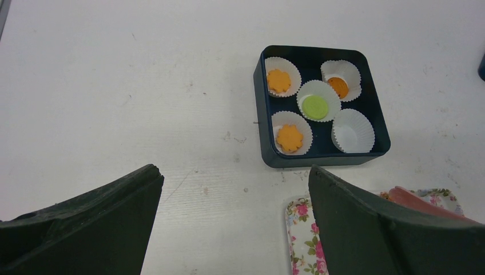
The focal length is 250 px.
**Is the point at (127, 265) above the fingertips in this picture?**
No.

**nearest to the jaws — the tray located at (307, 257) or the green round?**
The tray.

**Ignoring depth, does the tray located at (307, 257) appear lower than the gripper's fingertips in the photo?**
Yes.

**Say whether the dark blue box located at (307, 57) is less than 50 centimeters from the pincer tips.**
Yes.

